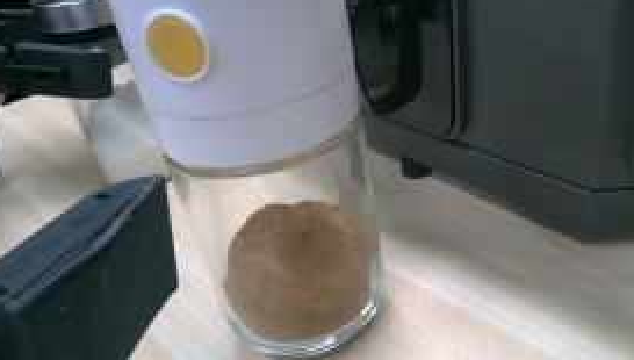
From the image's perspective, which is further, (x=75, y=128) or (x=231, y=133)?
(x=75, y=128)

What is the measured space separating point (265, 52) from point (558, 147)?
116mm

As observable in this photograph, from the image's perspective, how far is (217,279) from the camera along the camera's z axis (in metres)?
0.161

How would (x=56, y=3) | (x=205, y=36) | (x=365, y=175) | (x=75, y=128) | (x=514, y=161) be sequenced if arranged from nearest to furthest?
(x=205, y=36) < (x=365, y=175) < (x=514, y=161) < (x=56, y=3) < (x=75, y=128)

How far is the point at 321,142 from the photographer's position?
0.422 feet

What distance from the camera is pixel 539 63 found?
164 millimetres

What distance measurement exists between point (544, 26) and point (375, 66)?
0.084 metres

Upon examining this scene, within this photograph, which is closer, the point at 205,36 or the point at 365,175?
the point at 205,36

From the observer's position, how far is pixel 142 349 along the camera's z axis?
187mm

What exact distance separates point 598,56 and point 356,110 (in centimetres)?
7.8

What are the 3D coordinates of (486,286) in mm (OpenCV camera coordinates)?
(63, 39, 182)

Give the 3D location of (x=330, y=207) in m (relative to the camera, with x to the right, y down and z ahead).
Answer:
(0.004, 0.008, 0.141)

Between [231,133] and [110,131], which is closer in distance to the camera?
[231,133]

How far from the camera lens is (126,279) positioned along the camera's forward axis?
0.079m

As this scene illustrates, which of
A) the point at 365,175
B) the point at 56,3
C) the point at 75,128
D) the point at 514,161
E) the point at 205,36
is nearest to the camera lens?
the point at 205,36

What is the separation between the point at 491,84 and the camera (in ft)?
0.608

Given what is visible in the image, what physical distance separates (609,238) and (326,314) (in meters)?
0.119

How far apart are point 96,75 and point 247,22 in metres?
0.176

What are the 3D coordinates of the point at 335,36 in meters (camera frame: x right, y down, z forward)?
(0.005, -0.035, 0.122)

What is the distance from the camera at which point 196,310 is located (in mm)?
201

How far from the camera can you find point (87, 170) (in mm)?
325

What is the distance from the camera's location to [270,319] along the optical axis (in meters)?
0.158

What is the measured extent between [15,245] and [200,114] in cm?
19.5
